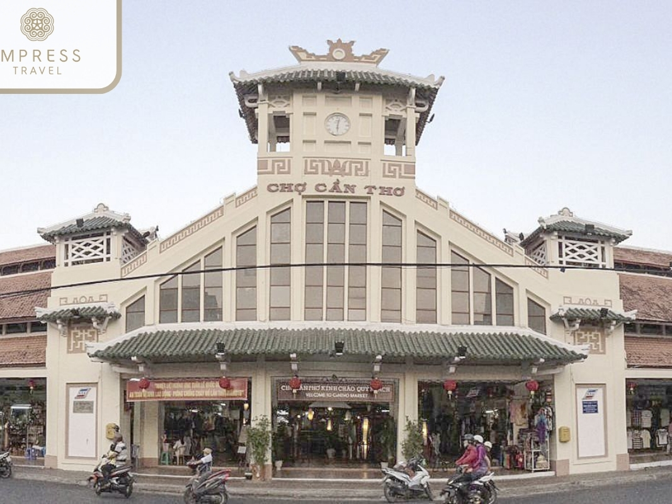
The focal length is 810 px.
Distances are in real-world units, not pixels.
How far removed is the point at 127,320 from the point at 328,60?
11074mm

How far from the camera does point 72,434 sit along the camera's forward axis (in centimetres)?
2685

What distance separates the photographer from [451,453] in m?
29.5

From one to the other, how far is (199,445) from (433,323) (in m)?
9.32

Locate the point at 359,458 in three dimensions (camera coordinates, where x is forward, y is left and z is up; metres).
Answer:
(27.90, -0.80, -7.11)

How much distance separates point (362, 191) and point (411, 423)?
24.9 ft

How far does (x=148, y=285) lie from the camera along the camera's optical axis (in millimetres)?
26654

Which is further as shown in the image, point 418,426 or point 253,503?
point 418,426

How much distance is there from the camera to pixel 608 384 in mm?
26778

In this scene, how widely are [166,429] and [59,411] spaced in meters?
3.58

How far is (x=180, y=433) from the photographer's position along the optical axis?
28284 millimetres

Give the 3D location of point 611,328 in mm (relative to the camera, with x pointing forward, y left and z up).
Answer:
(26854, -9196, -2550)

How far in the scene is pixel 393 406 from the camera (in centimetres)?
2634

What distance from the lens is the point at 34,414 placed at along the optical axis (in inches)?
1249

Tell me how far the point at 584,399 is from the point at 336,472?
8491 millimetres

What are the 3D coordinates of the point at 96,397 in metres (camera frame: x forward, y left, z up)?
(26.80, 7.91, -4.79)

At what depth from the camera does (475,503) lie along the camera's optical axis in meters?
19.3

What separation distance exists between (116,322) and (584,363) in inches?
610

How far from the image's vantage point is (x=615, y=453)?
2653 cm

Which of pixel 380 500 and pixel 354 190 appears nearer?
pixel 380 500
